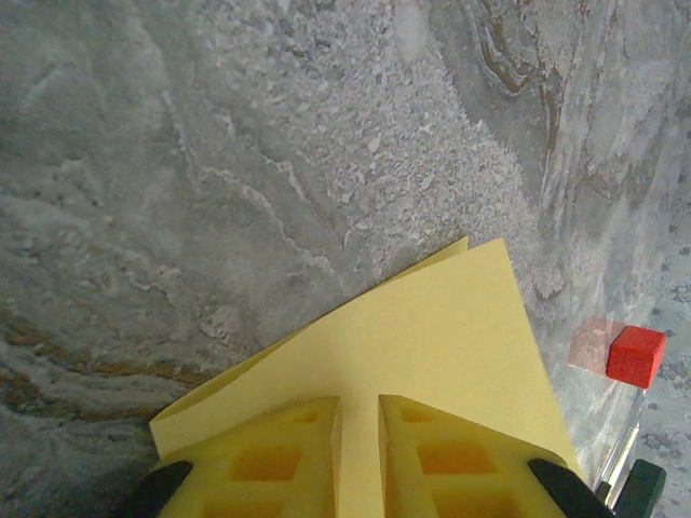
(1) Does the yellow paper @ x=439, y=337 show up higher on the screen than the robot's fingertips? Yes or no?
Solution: Yes.
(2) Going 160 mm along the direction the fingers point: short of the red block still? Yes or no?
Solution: Yes.
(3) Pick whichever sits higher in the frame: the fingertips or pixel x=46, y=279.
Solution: Pixel x=46, y=279.
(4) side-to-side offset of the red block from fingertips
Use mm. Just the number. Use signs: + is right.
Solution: +222
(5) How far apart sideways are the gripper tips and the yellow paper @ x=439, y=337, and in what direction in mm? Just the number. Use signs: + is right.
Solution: +24
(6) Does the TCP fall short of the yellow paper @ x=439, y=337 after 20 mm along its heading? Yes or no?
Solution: Yes.
